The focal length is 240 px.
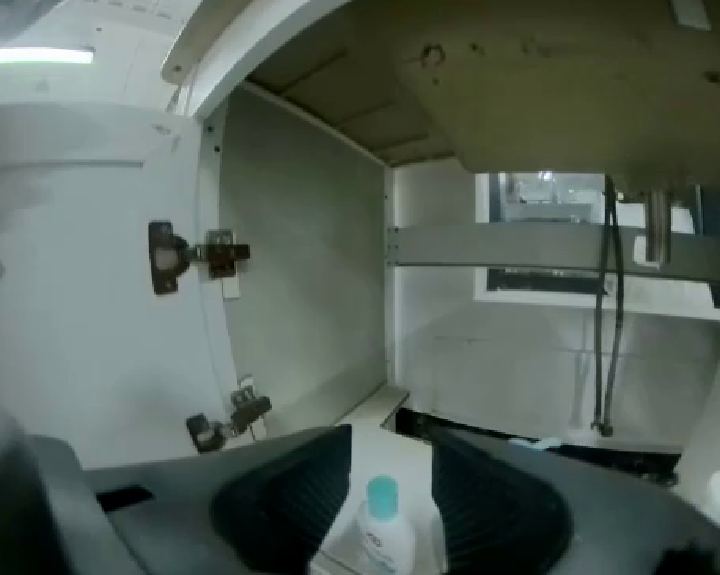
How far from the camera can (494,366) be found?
1.532 ft

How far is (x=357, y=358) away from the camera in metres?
0.466

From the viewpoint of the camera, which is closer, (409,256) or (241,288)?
(241,288)

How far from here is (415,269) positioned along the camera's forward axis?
1.805ft

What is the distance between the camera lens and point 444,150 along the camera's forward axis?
439 mm

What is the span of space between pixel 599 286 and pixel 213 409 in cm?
58.1

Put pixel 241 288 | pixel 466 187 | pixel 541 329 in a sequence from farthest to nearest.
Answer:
pixel 466 187, pixel 541 329, pixel 241 288

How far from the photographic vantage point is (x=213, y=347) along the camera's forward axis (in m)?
0.231

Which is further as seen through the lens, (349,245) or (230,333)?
(349,245)

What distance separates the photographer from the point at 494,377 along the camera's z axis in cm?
46.8

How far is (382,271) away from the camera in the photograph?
0.530 meters

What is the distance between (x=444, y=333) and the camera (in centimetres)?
53.2

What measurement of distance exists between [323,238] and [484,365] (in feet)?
1.456

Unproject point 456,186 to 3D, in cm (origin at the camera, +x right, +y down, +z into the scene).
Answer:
(20.4, -22.5, 47.0)

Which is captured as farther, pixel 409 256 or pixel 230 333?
pixel 409 256

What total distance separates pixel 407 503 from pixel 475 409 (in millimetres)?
358

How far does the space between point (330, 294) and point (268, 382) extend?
169 mm

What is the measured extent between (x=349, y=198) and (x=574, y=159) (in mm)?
352

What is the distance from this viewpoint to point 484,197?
1.608 feet

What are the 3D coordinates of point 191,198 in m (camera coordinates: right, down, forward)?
(-0.156, -0.082, 0.194)

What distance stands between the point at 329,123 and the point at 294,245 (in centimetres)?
22.0

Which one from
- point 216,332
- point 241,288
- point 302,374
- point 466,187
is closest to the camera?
point 216,332

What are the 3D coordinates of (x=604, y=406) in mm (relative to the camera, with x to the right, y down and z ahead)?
(427, 205, 252)
